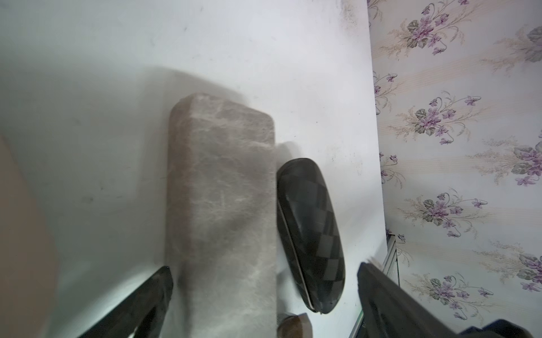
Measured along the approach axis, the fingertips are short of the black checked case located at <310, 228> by 0.066 meters.
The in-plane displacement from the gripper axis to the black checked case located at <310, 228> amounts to 0.037 meters to the right and 0.035 meters down.
